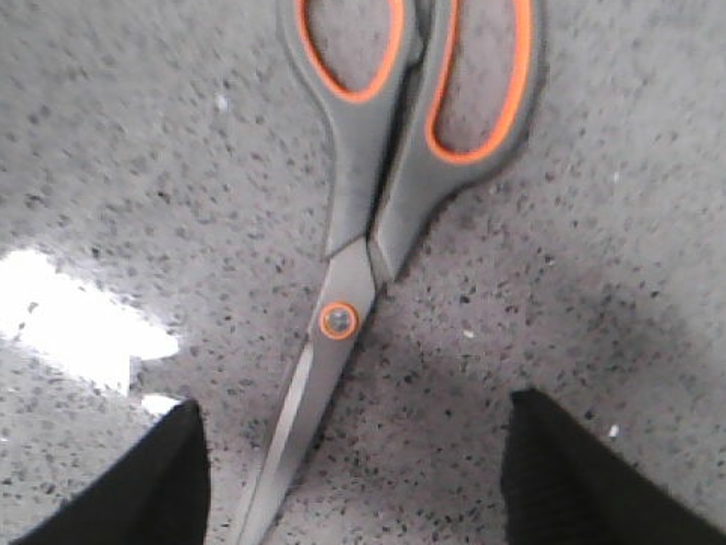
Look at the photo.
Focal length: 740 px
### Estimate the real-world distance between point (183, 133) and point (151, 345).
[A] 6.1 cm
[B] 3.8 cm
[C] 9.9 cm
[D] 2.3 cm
[A]

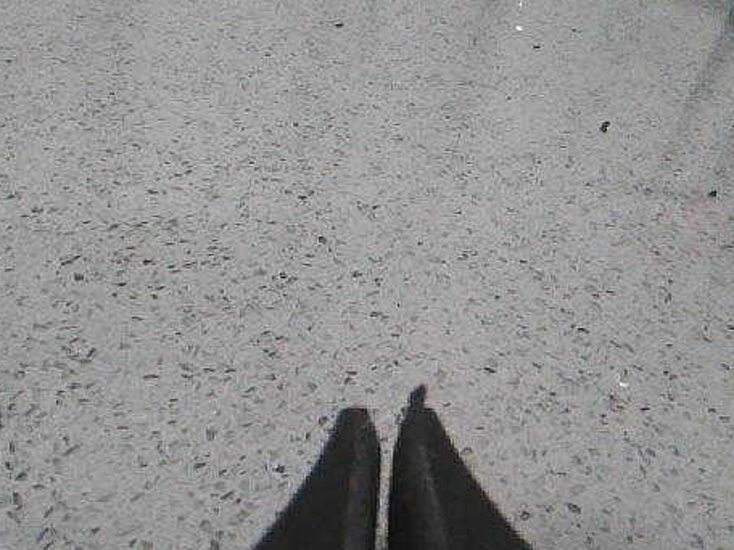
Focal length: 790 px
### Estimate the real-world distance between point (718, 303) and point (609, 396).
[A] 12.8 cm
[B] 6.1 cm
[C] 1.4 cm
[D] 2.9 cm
[B]

